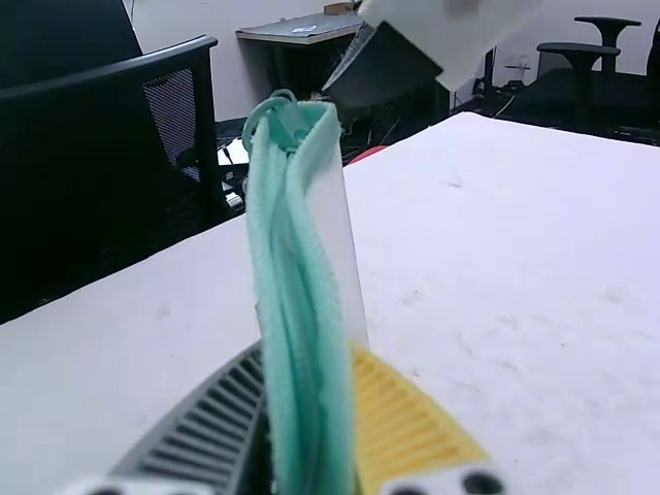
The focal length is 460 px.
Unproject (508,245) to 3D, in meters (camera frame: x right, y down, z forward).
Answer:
(0.177, -0.002, 0.459)

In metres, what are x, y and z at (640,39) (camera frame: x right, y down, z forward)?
(1.385, -0.925, 2.061)

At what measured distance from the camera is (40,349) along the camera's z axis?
432mm

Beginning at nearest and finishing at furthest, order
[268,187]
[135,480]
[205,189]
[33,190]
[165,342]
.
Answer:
[135,480] → [268,187] → [165,342] → [33,190] → [205,189]

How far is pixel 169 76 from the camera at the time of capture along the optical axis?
640 millimetres

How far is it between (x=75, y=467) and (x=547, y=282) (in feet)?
1.281

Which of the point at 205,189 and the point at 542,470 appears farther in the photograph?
the point at 205,189

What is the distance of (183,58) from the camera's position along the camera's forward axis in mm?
635

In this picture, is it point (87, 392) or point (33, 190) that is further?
point (33, 190)

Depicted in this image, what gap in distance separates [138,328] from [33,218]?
0.301 m

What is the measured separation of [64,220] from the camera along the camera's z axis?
2.118 ft

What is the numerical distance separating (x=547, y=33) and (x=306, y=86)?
132.7 cm

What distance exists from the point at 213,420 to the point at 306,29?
2413 millimetres

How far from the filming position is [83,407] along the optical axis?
14.27 inches

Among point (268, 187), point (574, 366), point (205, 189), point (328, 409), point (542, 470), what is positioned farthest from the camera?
point (205, 189)

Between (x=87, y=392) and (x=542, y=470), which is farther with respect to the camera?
(x=87, y=392)

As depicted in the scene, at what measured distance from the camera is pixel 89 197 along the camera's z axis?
651 millimetres

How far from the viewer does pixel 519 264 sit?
17.00 inches

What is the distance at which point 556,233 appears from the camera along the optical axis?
46.4 cm

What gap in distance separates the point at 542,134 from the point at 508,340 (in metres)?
0.437

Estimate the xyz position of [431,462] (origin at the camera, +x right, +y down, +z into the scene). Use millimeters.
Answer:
(20, 42, 92)

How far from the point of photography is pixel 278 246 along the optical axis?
12.4cm

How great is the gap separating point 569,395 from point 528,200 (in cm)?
27.5
